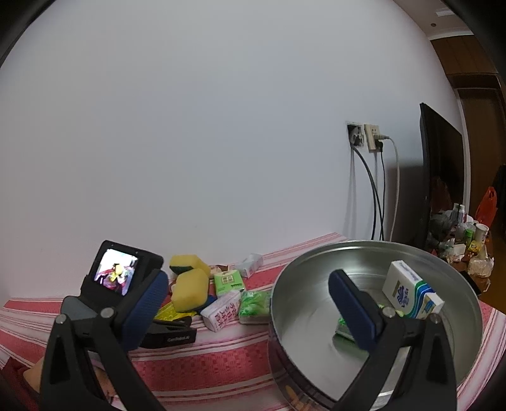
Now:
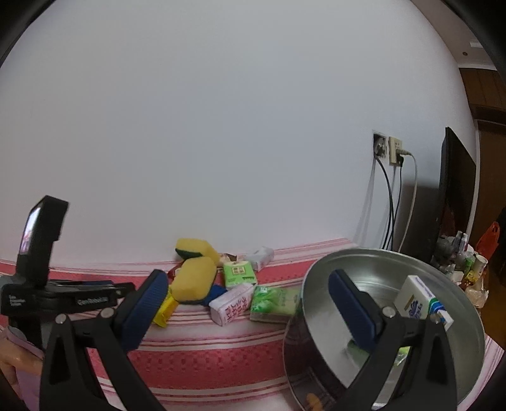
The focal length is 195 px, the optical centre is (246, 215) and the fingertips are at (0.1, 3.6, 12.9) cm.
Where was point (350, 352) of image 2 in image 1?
[336, 346]
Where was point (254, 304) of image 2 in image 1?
[241, 308]
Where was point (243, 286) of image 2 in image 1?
[230, 293]
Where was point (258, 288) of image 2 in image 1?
[245, 293]
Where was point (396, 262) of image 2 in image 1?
[380, 250]
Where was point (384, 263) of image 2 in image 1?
[369, 253]
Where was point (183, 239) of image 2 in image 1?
[176, 256]
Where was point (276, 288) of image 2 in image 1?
[262, 292]
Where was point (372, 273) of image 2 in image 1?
[357, 264]
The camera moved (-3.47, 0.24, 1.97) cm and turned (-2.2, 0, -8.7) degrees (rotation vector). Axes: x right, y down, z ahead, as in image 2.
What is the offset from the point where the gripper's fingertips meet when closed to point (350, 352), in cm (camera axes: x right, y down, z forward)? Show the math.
Match in image 1: (336, 346)
Lens distortion: too large to triangulate
Depth by eye ≈ 15.3 cm
Right of the camera ≈ 11.6 cm
Down from the camera ≈ 15.3 cm
Offset = (right, down, depth) − fingertips = (11.6, 15.3, 15.3) − (0.1, 3.6, 12.9) = (11.5, 11.7, 2.4) cm
Between the fingers? no
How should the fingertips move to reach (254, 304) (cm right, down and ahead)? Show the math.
Match in image 1: (241, 308)
Lens distortion: too large to triangulate
Depth by eye ≈ 22.9 cm
Right of the camera ≈ 1.0 cm
Down from the camera ≈ 11.2 cm
Offset = (right, down, depth) − fingertips = (1.0, 11.2, 22.9) − (0.1, 3.6, 12.9) = (0.9, 7.6, 10.0) cm
Between the fingers? no
